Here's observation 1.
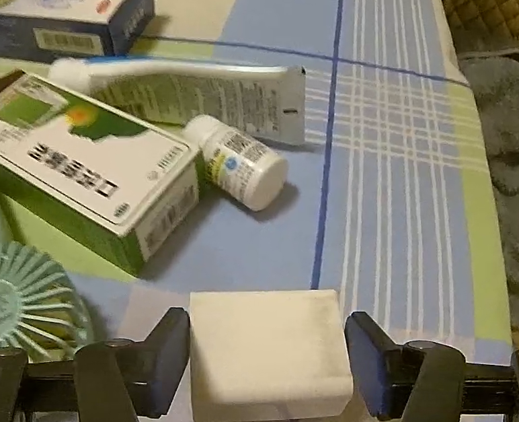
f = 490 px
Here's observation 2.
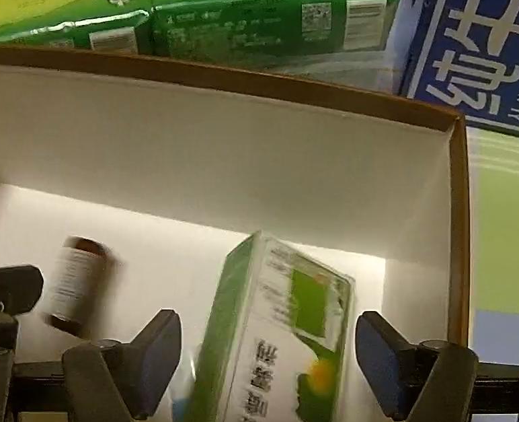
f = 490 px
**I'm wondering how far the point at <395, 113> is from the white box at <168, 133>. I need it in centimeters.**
9.4 cm or so.

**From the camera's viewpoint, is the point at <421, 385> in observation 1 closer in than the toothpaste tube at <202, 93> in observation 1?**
Yep

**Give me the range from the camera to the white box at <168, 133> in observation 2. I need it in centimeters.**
Somewhere near 21.0 cm.

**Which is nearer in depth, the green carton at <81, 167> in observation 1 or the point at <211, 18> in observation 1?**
The green carton at <81, 167> in observation 1 is closest.

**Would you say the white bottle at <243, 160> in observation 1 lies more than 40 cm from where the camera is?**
Nope

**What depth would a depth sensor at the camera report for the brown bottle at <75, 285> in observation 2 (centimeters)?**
The depth is 24.9 cm.

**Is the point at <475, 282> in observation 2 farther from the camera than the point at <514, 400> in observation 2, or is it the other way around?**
The point at <475, 282> in observation 2 is further.

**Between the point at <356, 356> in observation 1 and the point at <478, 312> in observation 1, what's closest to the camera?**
the point at <356, 356> in observation 1

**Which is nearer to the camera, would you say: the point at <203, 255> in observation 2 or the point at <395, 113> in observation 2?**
Should be the point at <395, 113> in observation 2.

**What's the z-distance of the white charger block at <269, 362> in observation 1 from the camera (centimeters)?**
About 13.5 cm from the camera.

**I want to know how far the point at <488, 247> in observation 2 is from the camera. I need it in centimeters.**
I'd say 27.1 cm.

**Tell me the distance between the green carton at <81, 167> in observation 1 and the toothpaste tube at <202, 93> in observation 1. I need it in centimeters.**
Around 7.1 cm.

